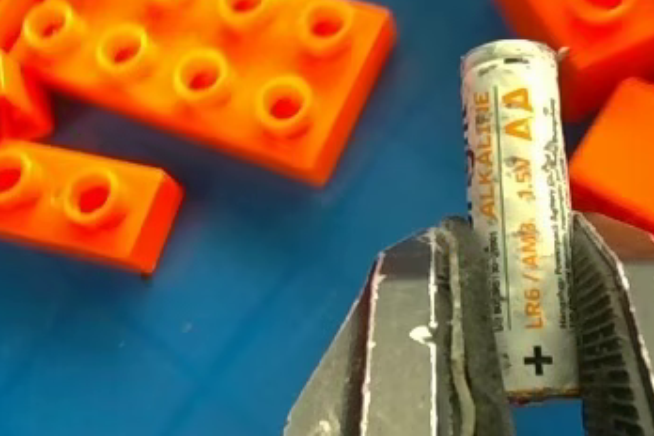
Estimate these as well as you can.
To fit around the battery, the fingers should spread 1.2 centimetres.
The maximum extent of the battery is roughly 4.5 centimetres.
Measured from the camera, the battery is 9.2 centimetres away.
